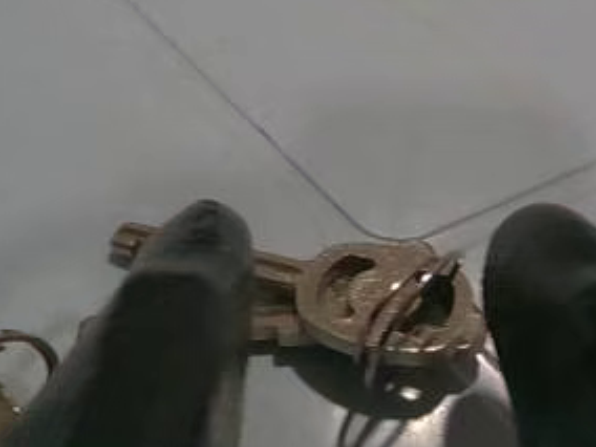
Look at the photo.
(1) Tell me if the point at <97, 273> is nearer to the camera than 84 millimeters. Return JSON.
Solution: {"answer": false}
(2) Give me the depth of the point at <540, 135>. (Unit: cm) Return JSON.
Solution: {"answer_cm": 16}
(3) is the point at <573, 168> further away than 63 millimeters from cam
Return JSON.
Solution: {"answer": true}
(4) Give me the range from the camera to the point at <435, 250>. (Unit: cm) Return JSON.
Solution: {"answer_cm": 13}
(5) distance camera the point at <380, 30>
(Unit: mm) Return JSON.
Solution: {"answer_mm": 175}
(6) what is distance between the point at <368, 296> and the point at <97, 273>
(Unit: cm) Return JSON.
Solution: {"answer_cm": 4}
